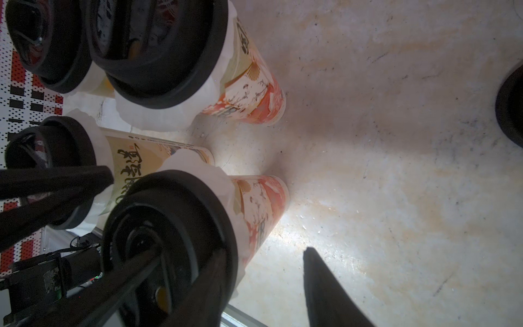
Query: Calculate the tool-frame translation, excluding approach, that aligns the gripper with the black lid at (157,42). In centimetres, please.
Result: 5.1 cm to the left; 9.6 cm up
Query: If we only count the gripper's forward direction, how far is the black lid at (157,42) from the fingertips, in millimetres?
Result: roughly 37 mm
